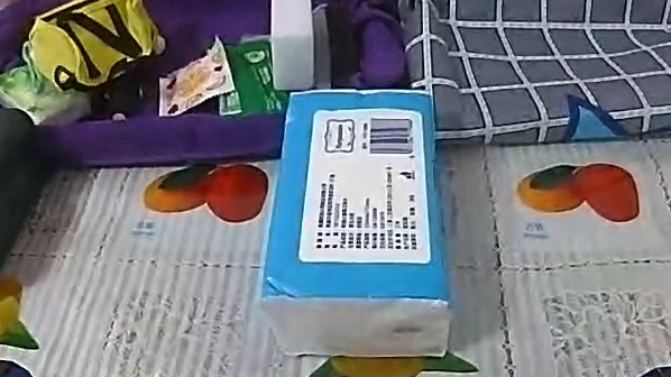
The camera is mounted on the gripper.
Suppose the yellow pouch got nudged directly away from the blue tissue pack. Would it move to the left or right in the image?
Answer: left
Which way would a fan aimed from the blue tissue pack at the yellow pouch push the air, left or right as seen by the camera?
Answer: left
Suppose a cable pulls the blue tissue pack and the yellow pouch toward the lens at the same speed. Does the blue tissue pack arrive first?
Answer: yes
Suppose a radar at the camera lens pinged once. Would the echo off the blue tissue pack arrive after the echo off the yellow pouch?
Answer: no
